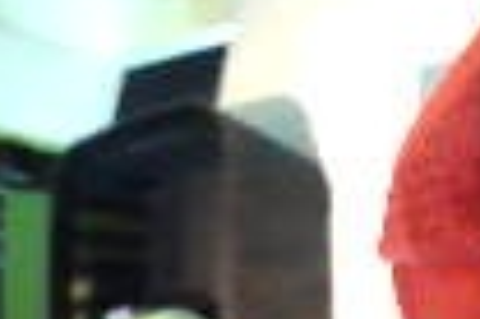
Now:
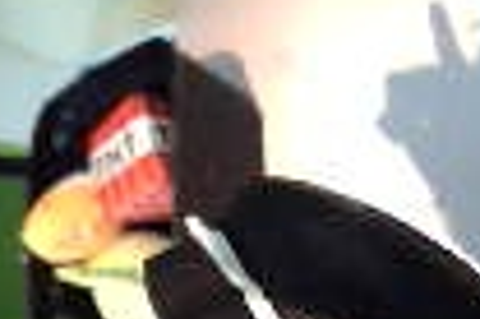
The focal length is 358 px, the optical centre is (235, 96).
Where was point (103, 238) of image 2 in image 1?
[133, 317]
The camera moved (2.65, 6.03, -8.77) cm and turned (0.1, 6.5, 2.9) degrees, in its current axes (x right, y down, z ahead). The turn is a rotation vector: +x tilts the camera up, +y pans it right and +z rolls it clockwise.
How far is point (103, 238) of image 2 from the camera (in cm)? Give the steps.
In image 1: (133, 317)
Lens distortion: too large to triangulate
Depth by eye ≈ 38.6 cm
